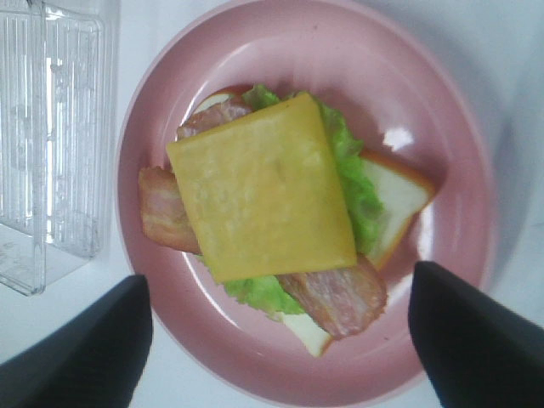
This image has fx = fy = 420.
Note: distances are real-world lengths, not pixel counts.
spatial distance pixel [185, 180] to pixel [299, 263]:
70 mm
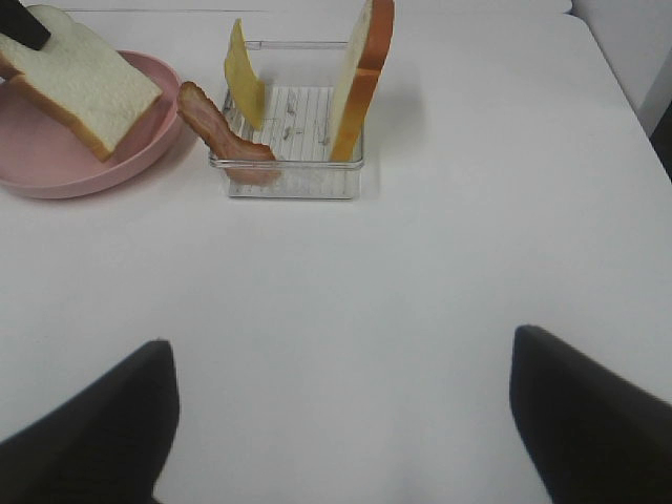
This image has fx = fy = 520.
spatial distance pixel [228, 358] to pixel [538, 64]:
472 mm
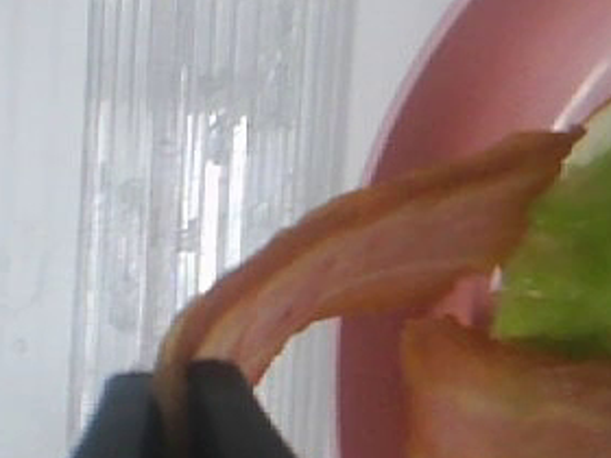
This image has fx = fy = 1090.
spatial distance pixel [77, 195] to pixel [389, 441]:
186 mm
